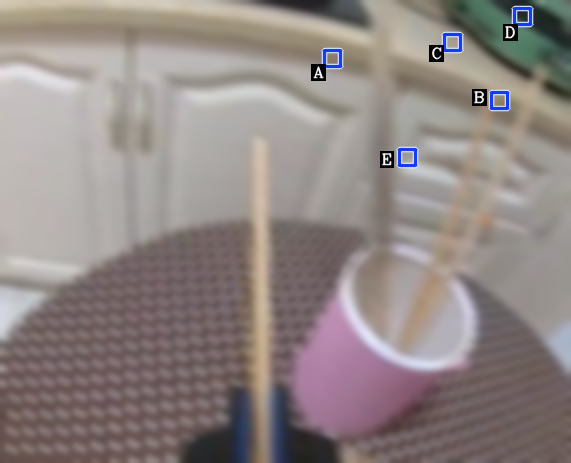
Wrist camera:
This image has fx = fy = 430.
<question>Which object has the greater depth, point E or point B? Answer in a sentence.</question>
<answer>Point E is the more distant one.</answer>
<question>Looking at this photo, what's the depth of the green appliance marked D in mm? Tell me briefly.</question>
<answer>Maybe 659 mm.</answer>
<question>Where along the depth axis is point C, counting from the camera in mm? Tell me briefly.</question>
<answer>About 729 mm from the camera.</answer>
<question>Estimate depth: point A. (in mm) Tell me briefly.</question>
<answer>Roughly 590 mm.</answer>
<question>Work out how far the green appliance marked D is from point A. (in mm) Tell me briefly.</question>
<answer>Best guess: 425 mm.</answer>
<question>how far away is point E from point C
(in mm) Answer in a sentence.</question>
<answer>That's roughly 262 mm.</answer>
